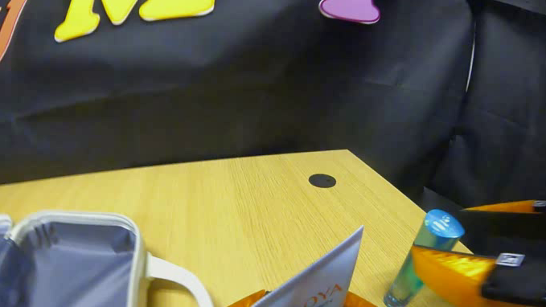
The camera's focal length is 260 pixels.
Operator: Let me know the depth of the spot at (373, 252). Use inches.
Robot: 11.2 in.
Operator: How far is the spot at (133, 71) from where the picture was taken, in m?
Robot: 0.394 m.
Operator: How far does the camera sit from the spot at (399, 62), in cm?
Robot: 49.9 cm.
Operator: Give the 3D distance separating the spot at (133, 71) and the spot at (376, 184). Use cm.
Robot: 51.3 cm.
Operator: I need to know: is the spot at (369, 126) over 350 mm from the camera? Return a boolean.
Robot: True
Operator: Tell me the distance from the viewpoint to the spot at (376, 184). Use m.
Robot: 0.448 m.
